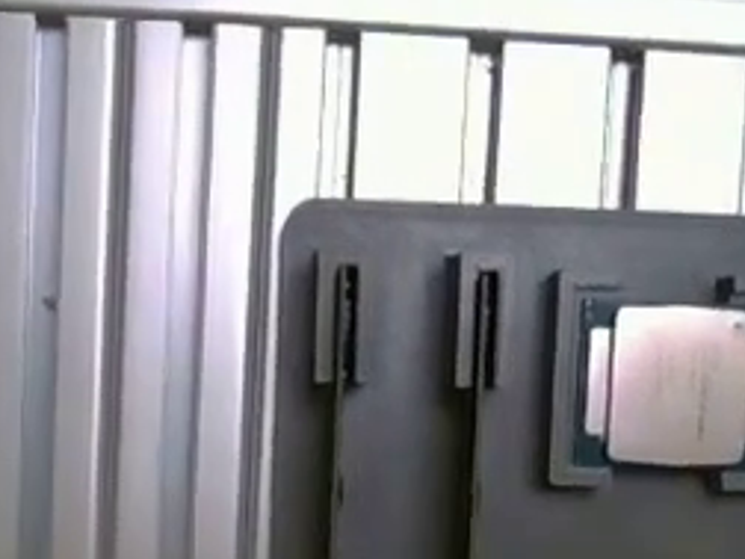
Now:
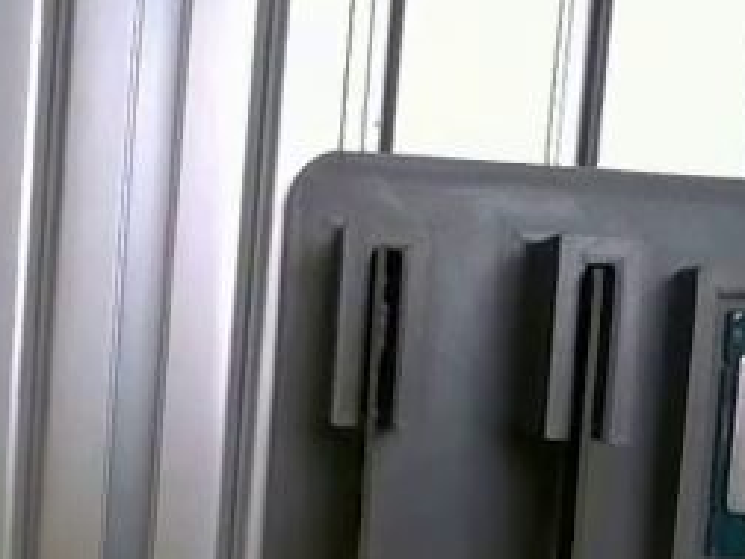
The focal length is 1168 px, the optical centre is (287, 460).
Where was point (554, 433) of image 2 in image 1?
[462, 384]
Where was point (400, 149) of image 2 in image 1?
[358, 194]
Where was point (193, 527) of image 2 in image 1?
[224, 459]
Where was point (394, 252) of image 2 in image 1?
[352, 266]
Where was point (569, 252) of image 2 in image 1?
[467, 264]
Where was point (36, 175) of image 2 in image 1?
[110, 221]
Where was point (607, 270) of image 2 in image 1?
[492, 275]
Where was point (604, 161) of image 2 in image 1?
[498, 197]
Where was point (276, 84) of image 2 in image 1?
[271, 153]
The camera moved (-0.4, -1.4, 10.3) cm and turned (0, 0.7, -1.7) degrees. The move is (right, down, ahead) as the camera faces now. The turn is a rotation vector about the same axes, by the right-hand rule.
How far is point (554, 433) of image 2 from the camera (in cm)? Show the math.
Same point in image 1: (462, 384)
Lens distortion: small
Without the rotation = (462, 384) rotated by (0, -0.7, 1.7) degrees = (450, 389)
Disparity in x = 450 - 554 = -104 px
Pixels from centre = 450 - 287 = 163 px
Depth = (focal length · move right - pixels from centre · move ahead) / disparity = (1168 · (-0.4) - 163 · 10.3) / (-104) = (-467.2 - 1678.9) / (-104) = -2146.1 / (-104) = 20.6 cm
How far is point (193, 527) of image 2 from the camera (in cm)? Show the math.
Same point in image 1: (224, 459)
Lens distortion: small
Without the rotation = (224, 459) rotated by (0, -0.7, 1.7) degrees = (210, 457)
Disparity in y = 457 - 527 = -70 px
Pixels from centre = 457 - 460 = -3 px
Depth = (focal length · move down - pixels from centre · move ahead) / disparity = (1168 · (-1.4) - (-3) · 10.3) / (-70) = (-1635.2 - (-30.9)) / (-70) = -1604.3 / (-70) = 22.9 cm
